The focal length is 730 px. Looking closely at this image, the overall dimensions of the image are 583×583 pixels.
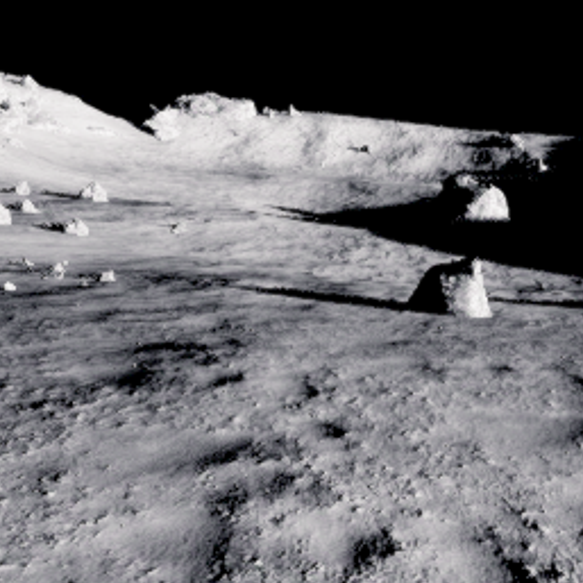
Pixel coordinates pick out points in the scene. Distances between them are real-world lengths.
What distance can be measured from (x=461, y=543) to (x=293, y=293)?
497 inches

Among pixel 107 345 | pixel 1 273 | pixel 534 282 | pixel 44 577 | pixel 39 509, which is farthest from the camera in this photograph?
pixel 534 282

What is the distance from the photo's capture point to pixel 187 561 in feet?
16.8

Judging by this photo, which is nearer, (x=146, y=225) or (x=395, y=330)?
(x=395, y=330)

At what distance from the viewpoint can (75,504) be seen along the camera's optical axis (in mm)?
5752

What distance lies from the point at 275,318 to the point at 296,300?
2.93m

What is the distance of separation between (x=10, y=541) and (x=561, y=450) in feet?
17.8

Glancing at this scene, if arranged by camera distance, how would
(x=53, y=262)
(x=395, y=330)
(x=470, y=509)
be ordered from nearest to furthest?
(x=470, y=509) < (x=395, y=330) < (x=53, y=262)

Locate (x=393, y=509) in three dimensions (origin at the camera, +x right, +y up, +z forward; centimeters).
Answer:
(84, -178, 614)

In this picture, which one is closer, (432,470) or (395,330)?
(432,470)

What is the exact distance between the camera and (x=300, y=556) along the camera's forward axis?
5.29 m

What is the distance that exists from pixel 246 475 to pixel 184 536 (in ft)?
3.68

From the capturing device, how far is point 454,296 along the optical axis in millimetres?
15824

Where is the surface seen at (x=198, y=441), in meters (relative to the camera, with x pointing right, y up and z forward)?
(-0.90, -1.43, 7.20)

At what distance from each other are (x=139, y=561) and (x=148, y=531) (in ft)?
1.29

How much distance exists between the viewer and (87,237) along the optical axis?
29.7 metres

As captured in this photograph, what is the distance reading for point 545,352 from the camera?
39.4ft

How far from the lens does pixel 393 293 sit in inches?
791

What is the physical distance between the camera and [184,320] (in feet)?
42.9

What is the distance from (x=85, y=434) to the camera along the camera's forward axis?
23.5 ft

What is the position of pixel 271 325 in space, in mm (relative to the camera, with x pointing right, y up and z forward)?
(-362, -583, 13143)

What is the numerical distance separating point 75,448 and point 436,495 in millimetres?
3278

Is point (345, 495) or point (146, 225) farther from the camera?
point (146, 225)
